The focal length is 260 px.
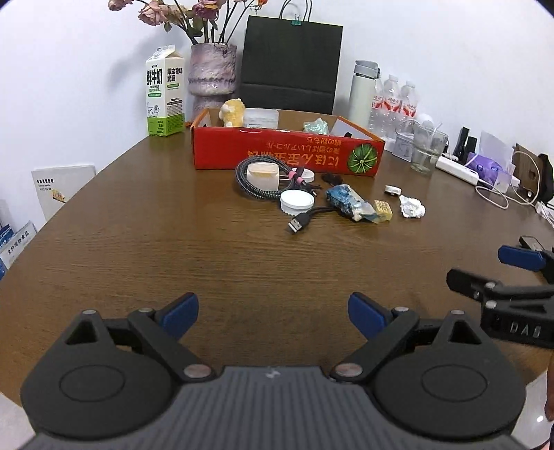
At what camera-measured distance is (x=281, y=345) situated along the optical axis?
0.549 ft

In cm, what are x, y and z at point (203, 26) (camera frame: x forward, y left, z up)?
(47.8, 17.5, 51.2)

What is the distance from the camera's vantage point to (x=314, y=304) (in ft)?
0.656

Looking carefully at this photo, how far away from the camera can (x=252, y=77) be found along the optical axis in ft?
1.901

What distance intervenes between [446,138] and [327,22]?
0.478m

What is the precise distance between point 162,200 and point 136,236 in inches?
3.09

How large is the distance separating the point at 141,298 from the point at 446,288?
0.946 feet

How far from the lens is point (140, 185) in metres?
0.342

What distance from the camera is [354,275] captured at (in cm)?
23.2

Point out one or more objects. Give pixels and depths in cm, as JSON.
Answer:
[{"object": "white round lid", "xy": [297, 201], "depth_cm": 30.3}, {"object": "red cardboard box", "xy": [287, 152], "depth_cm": 39.7}, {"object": "milk carton", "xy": [164, 95], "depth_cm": 50.3}, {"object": "USB plug", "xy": [298, 223], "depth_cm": 27.5}, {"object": "blue snack packet", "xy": [350, 203], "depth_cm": 30.8}, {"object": "pale charger block", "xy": [262, 174], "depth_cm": 32.5}]

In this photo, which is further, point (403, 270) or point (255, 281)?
point (403, 270)

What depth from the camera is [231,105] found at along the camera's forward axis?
19.62 inches

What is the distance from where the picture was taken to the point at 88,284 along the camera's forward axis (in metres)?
0.185

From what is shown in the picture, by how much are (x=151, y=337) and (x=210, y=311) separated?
0.116 meters

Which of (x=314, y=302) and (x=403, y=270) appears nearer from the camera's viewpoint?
(x=314, y=302)

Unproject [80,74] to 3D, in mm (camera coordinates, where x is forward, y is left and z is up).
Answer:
(590, 681, 555)

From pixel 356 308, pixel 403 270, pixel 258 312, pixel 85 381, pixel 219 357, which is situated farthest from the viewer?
pixel 403 270

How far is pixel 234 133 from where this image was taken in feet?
1.200
